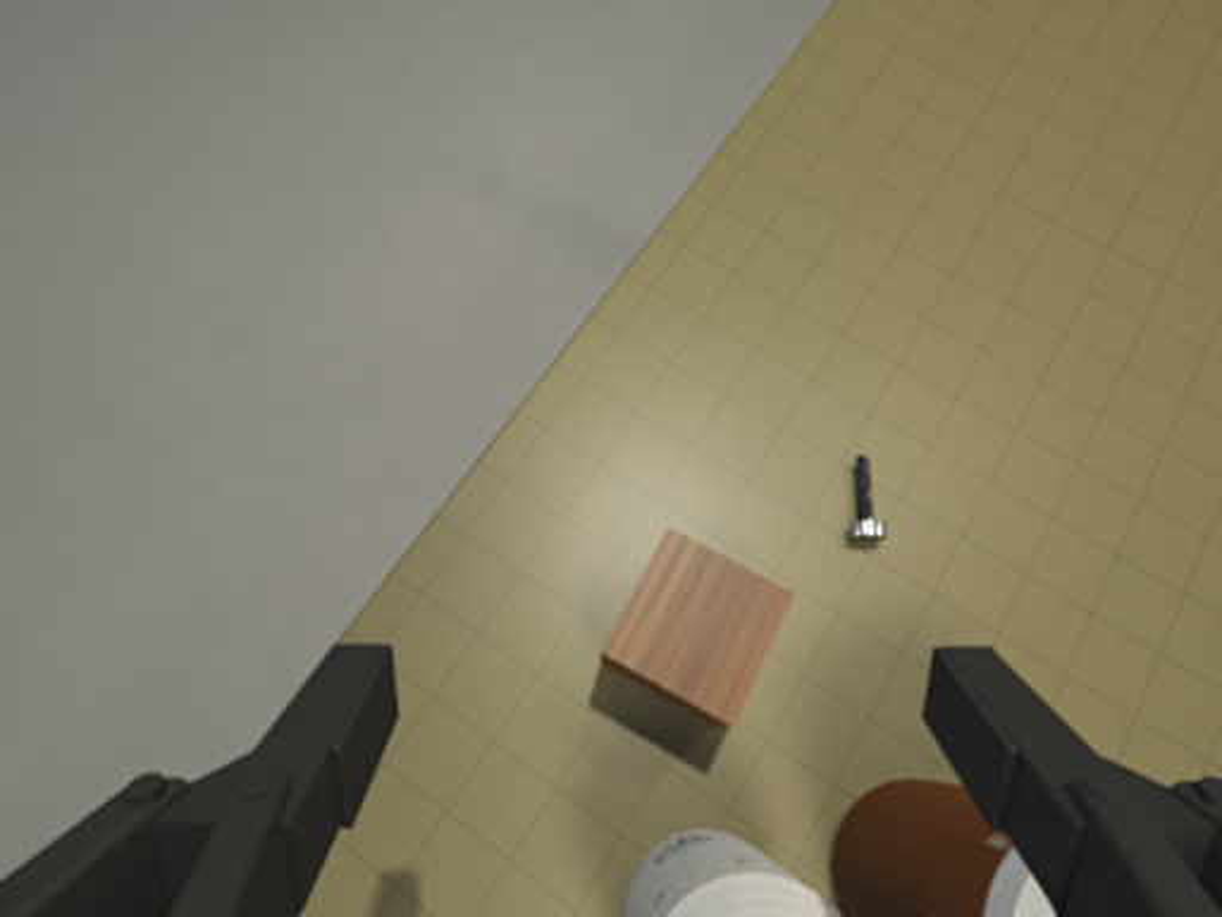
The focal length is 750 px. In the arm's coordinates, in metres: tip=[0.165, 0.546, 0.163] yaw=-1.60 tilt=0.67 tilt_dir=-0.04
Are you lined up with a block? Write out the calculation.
Block: at (698, 629)
Going straight down, the gripper lands at: (627, 707)
Offset right in the picture ≈ 0.022 m
Offset up in the picture ≈ 0.025 m
Picture right, in the arm's axes = (cos(yaw), sin(yaw)) = (cos(-1.60), sin(-1.60)) = (-0.029, -1.000)
Picture up, in the arm's axes = (-sin(yaw), cos(yaw)) = (1.000, -0.029)
Move = offset right × picture right + offset up × picture up = 0.022 × (-0.029, -1.000) + 0.025 × (1.000, -0.029) = (0.024, -0.023) m
Target = tip + move = (0.165, 0.546) + (0.024, -0.023) = (0.189, 0.523) m
Length of the move = √(0.024² + (-0.023)²) = 0.033 m
Lined up (within 0.02 m)? 0.033 ≥ 0.02, so no
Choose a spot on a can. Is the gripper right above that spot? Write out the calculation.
Can: at (927, 858)
Going straight down, the gripper lands at: (627, 707)
Offset right in the picture ≈ 0.079 m
Offset up in the picture ≈ -0.041 m
Picture right, in the arm's axes = (cos(yaw), sin(yaw)) = (cos(-1.60), sin(-1.60)) = (-0.029, -1.000)
Picture up, in the arm's axes = (-sin(yaw), cos(yaw)) = (1.000, -0.029)
Move = offset right × picture right + offset up × picture up = 0.079 × (-0.029, -1.000) + (-0.041) × (1.000, -0.029) = (-0.043, -0.078) m
Target = tip + move = (0.165, 0.546) + (-0.043, -0.078) = (0.122, 0.468) m
Length of the move = √((-0.043)² + (-0.078)²) = 0.089 m
Lined up (within 0.02 m)? 0.089 ≥ 0.02, so no
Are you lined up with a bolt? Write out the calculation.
Bolt: at (865, 524)
Going straight down, the gripper lands at: (627, 707)
Offset right in the picture ≈ 0.098 m
Offset up in the picture ≈ 0.072 m
Picture right, in the arm's axes = (cos(yaw), sin(yaw)) = (cos(-1.60), sin(-1.60)) = (-0.029, -1.000)
Picture up, in the arm's axes = (-sin(yaw), cos(yaw)) = (1.000, -0.029)
Move = offset right × picture right + offset up × picture up = 0.098 × (-0.029, -1.000) + 0.072 × (1.000, -0.029) = (0.069, -0.100) m
Target = tip + move = (0.165, 0.546) + (0.069, -0.100) = (0.234, 0.446) m
Length of the move = √(0.069² + (-0.100)²) = 0.121 m
Lined up (within 0.02 m)? 0.121 ≥ 0.02, so no
